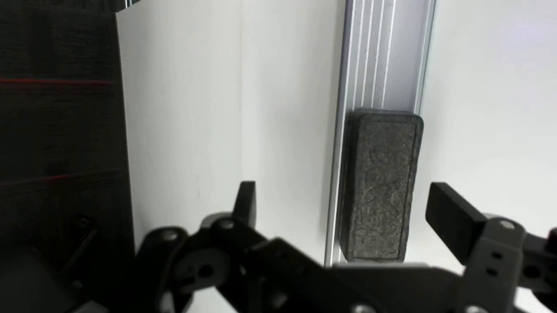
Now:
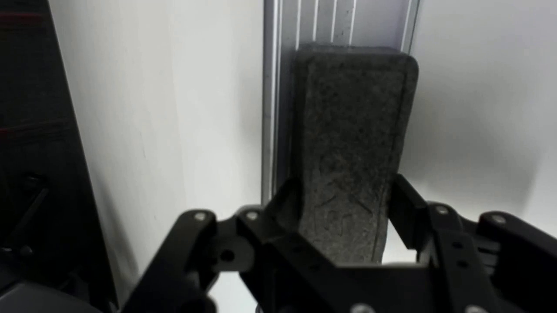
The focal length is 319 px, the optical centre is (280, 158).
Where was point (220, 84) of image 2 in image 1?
[283, 133]
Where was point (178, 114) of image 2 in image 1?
[242, 157]
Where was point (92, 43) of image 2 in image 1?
[162, 104]
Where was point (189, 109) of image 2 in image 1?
[252, 153]
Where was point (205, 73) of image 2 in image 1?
[270, 126]
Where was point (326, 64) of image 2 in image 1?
[373, 116]
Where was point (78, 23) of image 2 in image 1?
[150, 89]
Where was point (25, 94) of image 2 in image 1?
[90, 146]
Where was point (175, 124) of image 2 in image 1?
[237, 165]
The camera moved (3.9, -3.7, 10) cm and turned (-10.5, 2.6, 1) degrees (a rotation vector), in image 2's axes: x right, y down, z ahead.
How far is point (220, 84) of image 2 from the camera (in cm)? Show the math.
In image 1: (283, 133)
Lens distortion: small
Without the rotation = (283, 133) rotated by (10.5, -2.6, -1) degrees = (267, 73)
Shift in x = 267 - 220 = 47 px
Pixels from centre = 267 - 280 = -13 px
Depth = (focal length * move right - pixels from centre * move ahead) / shift = (319 * 3.9 - (-13) * 10) / 47 = (1244.1 - (-130)) / 47 = 1374.1 / 47 = 29.2 cm
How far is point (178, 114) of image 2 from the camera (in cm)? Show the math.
In image 1: (242, 157)
Lens distortion: small
Without the rotation = (242, 157) rotated by (10.5, -2.6, -1) degrees = (226, 98)
Shift in x = 226 - 178 = 48 px
Pixels from centre = 226 - 280 = -54 px
Depth = (focal length * move right - pixels from centre * move ahead) / shift = (319 * 3.9 - (-54) * 10) / 48 = (1244.1 - (-540)) / 48 = 1784.1 / 48 = 37.2 cm
